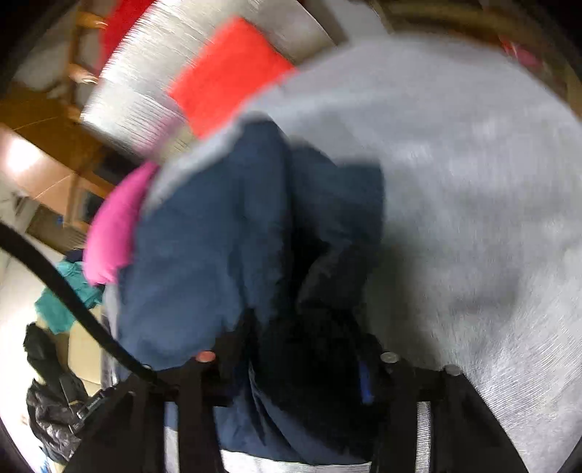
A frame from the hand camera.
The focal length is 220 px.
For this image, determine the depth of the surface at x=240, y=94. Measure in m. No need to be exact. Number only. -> 0.51
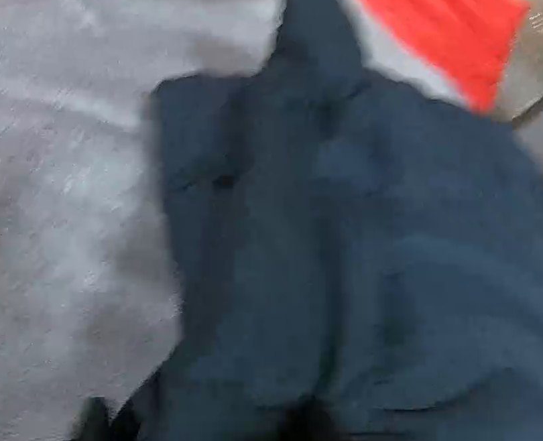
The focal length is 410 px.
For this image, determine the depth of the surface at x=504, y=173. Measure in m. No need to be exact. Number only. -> 0.23
